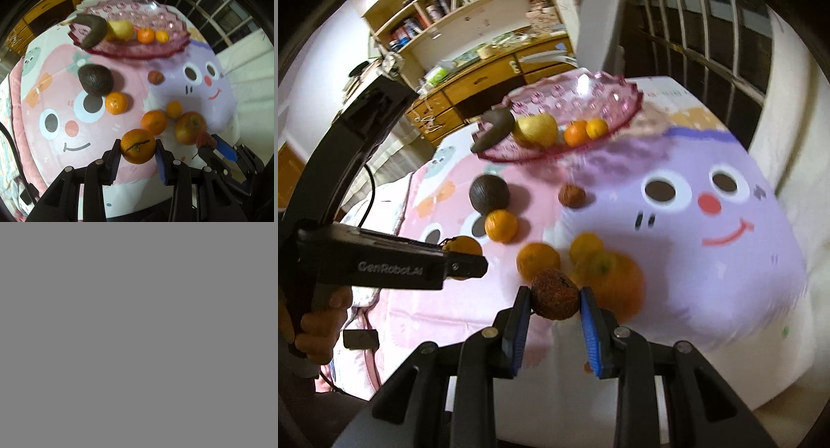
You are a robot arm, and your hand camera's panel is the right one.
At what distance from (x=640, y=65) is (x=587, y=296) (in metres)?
0.980

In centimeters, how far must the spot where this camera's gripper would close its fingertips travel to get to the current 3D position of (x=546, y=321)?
9.2

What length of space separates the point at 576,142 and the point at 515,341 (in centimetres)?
27.3

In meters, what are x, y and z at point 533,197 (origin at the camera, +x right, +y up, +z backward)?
(-0.029, 0.054, -0.287)

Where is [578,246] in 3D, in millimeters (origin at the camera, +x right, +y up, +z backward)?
(23, -9, -205)

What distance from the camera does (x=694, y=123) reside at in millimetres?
268

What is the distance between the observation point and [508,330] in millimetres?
85

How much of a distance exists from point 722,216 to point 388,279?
297mm

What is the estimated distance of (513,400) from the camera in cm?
17.2

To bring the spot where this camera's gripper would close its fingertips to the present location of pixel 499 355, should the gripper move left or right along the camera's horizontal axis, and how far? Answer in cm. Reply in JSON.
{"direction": "left", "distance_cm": 2.3}

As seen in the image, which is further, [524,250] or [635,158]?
[635,158]

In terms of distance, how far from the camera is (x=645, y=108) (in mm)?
317

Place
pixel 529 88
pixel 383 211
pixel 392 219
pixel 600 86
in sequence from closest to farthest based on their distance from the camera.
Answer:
1. pixel 600 86
2. pixel 529 88
3. pixel 392 219
4. pixel 383 211

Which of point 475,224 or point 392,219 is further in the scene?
point 392,219

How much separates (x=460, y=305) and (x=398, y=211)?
64.6 cm

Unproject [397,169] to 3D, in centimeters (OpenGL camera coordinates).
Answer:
(-124.9, 53.7, -126.6)

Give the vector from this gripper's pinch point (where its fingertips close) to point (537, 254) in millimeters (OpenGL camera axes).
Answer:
(-18, 20, -74)

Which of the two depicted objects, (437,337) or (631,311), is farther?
(437,337)

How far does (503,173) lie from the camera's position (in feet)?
1.104

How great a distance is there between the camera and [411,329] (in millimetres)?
252

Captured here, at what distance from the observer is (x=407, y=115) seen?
100.0 cm

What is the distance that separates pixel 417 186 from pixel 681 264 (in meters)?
0.850

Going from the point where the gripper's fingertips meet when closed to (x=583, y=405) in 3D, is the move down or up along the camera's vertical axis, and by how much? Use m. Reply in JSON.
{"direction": "down", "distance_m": 0.123}

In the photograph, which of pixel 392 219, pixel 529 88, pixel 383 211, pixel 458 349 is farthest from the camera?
pixel 383 211

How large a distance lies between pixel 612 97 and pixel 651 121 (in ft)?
0.263

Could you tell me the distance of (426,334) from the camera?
0.240 m

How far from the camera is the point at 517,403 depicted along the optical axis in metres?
0.169
